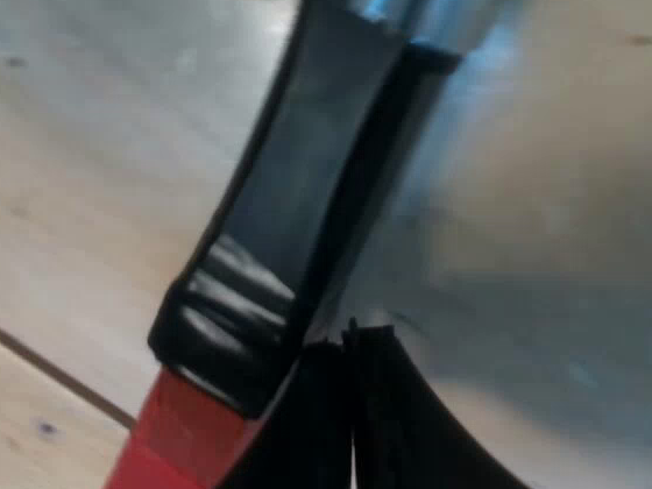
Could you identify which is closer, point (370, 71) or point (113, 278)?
point (370, 71)

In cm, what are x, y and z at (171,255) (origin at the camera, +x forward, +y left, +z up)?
(14.5, 3.1, -0.2)

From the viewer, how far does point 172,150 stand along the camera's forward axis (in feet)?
0.446

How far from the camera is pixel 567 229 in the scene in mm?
114

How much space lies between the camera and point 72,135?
0.143m

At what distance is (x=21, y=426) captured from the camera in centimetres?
17.7

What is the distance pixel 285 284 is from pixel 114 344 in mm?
66

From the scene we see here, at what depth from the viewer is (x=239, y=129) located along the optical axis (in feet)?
0.425

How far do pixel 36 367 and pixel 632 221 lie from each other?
133 mm

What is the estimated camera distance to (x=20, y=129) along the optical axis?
0.477 ft

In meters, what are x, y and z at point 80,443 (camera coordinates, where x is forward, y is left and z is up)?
(0.172, 0.058, -0.047)

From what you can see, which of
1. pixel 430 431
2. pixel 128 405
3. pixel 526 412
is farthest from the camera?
pixel 128 405

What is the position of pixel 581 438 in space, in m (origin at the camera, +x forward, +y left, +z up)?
(0.129, -0.046, -0.035)

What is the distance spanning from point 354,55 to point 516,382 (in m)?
0.067

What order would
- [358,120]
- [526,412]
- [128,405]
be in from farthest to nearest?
[128,405] → [526,412] → [358,120]

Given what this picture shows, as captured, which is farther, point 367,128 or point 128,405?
point 128,405

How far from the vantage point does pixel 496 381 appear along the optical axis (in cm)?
13.0

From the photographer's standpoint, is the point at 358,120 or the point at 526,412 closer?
the point at 358,120

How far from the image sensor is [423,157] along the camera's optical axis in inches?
4.70

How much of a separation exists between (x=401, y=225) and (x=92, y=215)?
0.216 feet

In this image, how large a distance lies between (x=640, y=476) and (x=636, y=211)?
52 mm

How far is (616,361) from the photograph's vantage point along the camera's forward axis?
0.398 ft

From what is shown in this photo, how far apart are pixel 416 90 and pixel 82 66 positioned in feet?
0.224
